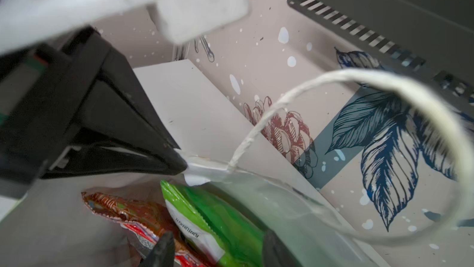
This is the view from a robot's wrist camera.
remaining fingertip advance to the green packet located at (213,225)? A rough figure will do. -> 0.05 m
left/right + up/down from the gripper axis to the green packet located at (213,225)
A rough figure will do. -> left: 0.01 m, down: 0.06 m
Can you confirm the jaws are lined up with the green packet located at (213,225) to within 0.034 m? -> nope
